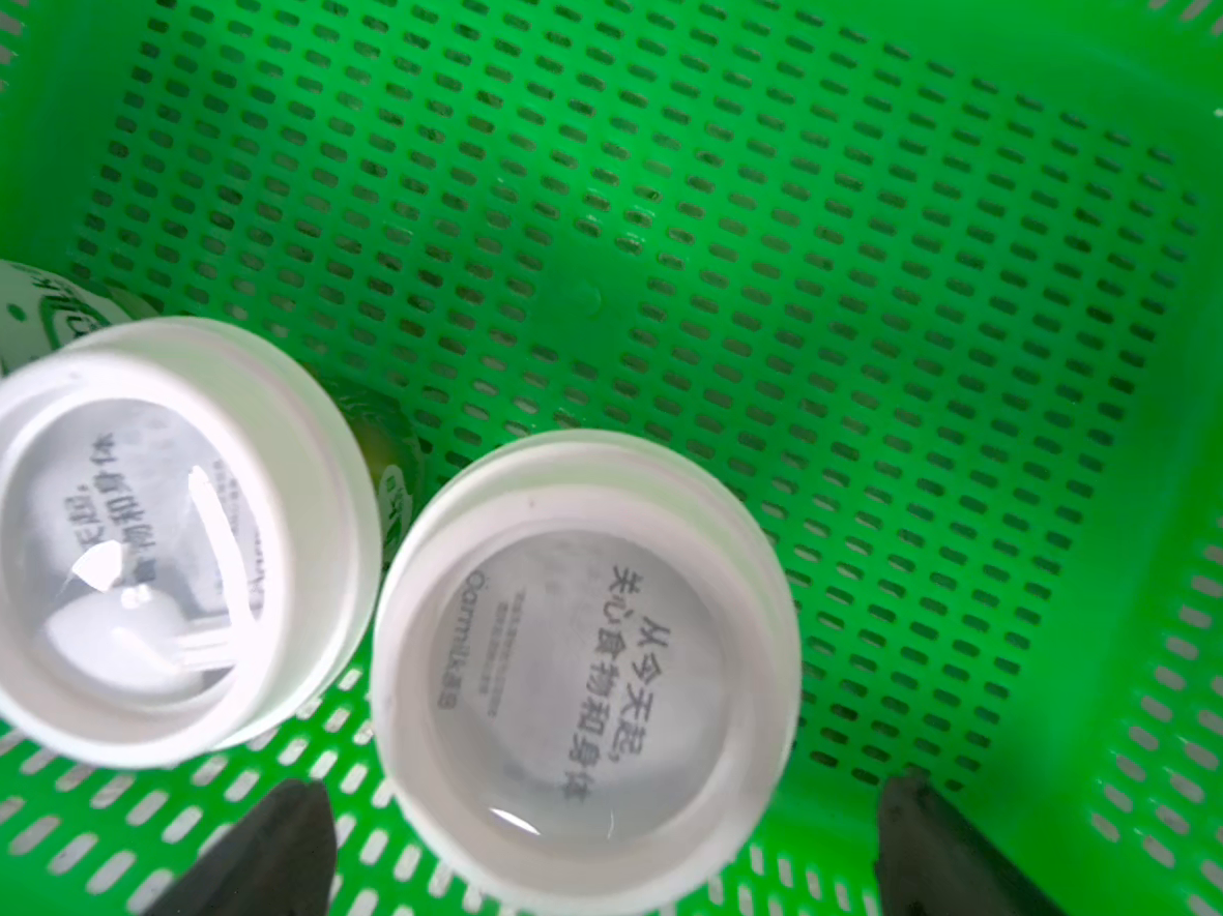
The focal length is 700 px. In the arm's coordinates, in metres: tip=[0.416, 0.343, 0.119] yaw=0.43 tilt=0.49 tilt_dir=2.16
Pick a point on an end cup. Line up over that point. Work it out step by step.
End cup: at (584, 670)
Going straight down, the gripper lands at: (617, 754)
Gap right in the picture ≈ -0.005 m
Gap up in the picture ≈ 0.012 m
Picture right, in the arm's axes = (cos(yaw), sin(yaw)) = (cos(0.43), sin(0.43)) = (0.909, 0.417)
Picture up, in the arm's axes = (-sin(yaw), cos(yaw)) = (-0.417, 0.909)
Move = gap right × picture right + gap up × picture up = -0.005 × (0.909, 0.417) + 0.012 × (-0.417, 0.909) = (-0.010, 0.009) m
Goal = tip + move = (0.416, 0.343) + (-0.010, 0.009) = (0.406, 0.352) m
Length of the move = √((-0.010)² + 0.009²) = 0.013 m
Already lined up (within 0.02 m)? 0.013 < 0.02, so yes
